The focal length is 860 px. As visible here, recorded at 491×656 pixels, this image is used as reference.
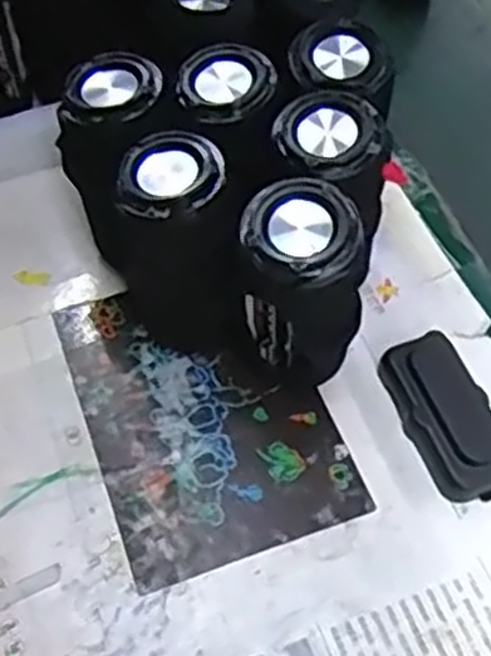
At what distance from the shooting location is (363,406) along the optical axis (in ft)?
1.793

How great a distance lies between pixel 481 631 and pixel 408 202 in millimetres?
295

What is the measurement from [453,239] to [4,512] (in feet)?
1.159

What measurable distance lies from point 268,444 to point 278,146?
18.2 centimetres

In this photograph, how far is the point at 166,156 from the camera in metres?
0.477

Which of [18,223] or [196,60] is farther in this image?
[18,223]

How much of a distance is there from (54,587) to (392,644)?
18.9cm

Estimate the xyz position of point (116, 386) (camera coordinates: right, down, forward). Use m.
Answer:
(-0.083, 0.037, 0.556)

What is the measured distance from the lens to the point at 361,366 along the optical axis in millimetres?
560

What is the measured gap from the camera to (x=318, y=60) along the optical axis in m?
0.530

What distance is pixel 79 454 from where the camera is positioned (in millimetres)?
527

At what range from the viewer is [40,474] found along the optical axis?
519 millimetres

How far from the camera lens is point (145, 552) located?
19.56 inches

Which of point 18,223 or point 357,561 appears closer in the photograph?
point 357,561

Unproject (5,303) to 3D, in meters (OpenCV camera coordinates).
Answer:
(-0.165, -0.017, 0.593)

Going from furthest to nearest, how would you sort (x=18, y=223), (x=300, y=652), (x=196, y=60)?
1. (x=18, y=223)
2. (x=196, y=60)
3. (x=300, y=652)

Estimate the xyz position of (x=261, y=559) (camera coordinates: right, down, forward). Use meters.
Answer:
(0.009, 0.132, 0.496)

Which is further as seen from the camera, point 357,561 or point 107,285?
point 107,285

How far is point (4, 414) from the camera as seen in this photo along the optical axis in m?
0.540

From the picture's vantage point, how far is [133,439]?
21.07 inches

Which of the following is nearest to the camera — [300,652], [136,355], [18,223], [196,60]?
[300,652]

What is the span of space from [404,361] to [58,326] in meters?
0.231

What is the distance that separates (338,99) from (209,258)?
11.8 cm
